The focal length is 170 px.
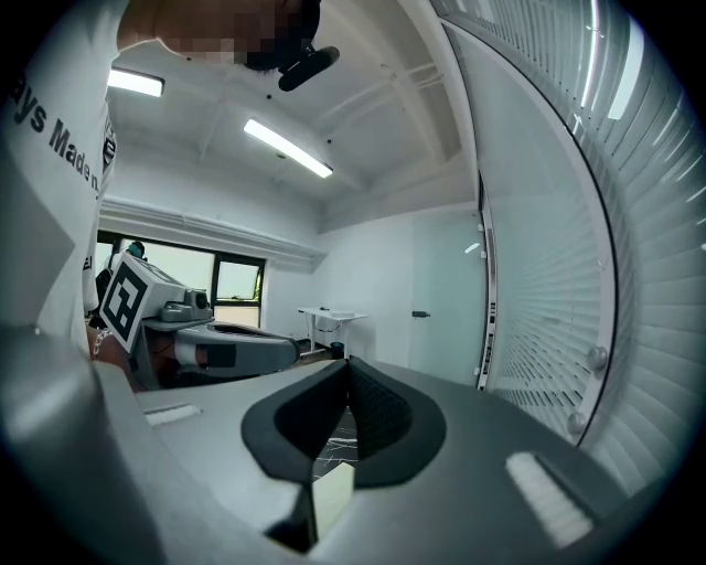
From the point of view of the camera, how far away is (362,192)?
10.357ft

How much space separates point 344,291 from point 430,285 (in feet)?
5.273

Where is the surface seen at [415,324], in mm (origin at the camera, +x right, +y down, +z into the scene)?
(857, 618, 2101)

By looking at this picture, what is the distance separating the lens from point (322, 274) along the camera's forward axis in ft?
11.907

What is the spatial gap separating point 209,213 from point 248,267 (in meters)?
1.296

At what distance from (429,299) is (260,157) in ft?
11.418

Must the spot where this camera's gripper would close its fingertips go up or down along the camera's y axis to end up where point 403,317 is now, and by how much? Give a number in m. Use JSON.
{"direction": "down", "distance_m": 0.515}

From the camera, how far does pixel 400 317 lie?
7.812 ft

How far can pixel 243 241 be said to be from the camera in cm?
255.5

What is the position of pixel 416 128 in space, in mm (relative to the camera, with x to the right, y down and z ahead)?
(961, -2197, 1872)

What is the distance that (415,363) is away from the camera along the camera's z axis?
2018 mm

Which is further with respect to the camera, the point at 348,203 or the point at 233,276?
the point at 348,203

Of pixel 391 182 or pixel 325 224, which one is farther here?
pixel 325 224

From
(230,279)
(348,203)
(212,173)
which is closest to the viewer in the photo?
(212,173)

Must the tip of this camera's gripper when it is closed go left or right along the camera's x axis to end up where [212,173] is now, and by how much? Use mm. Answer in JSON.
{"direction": "left", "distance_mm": 2294}

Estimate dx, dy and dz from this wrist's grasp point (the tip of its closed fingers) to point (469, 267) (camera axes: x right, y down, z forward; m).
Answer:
(1.467, -0.187, 1.705)

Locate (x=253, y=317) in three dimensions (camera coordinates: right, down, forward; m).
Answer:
(-2.020, 0.803, 3.142)

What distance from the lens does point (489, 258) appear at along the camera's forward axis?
5.588 feet

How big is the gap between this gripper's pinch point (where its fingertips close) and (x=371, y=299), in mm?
2695

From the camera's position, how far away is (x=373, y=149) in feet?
7.736

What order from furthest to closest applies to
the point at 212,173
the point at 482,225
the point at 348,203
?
1. the point at 348,203
2. the point at 212,173
3. the point at 482,225

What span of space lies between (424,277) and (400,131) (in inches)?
86.17

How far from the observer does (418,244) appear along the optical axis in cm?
221.3

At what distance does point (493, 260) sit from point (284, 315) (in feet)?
12.248

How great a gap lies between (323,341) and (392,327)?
1.705 meters

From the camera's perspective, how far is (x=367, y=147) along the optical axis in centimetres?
231.9
